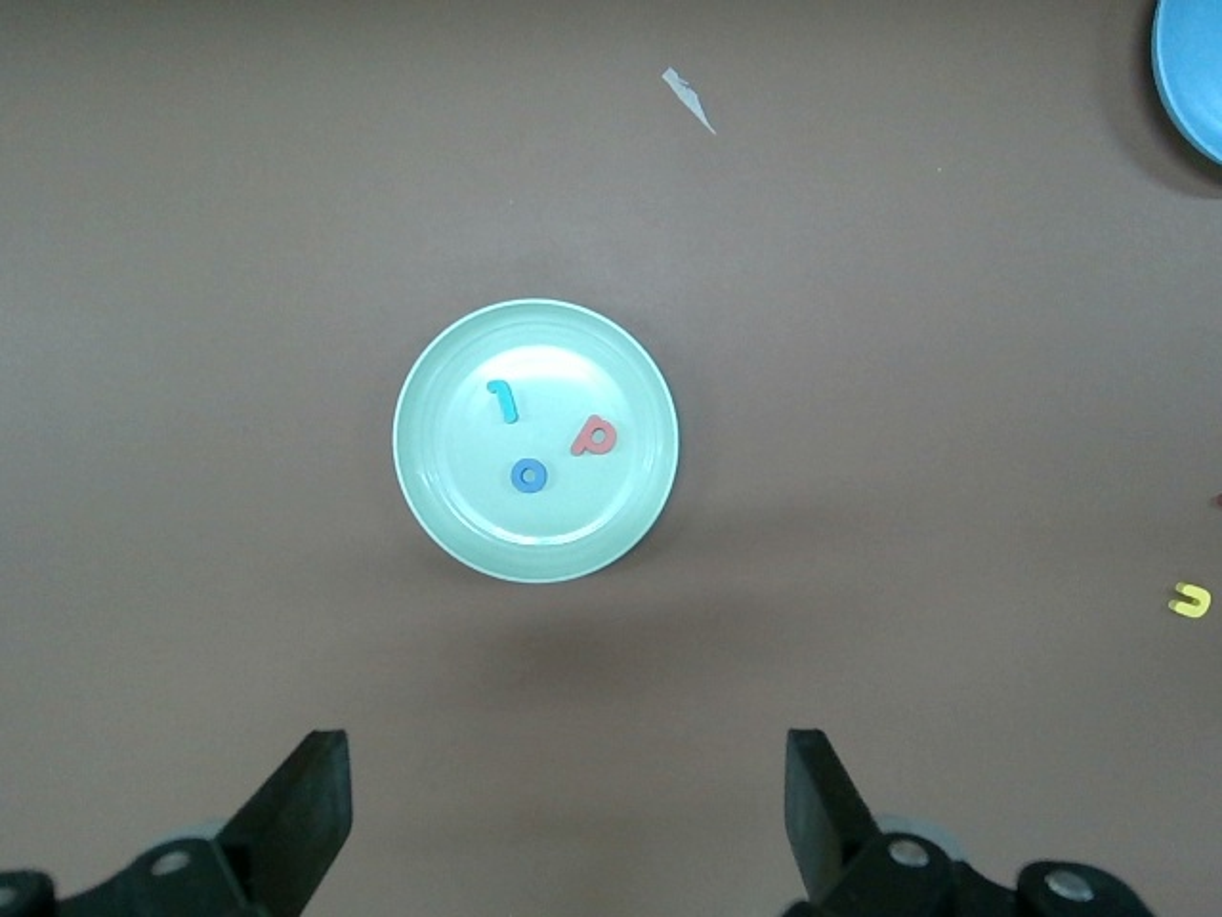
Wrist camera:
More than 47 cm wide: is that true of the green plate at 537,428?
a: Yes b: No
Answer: b
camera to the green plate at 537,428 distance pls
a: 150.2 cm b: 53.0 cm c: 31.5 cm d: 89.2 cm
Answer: b
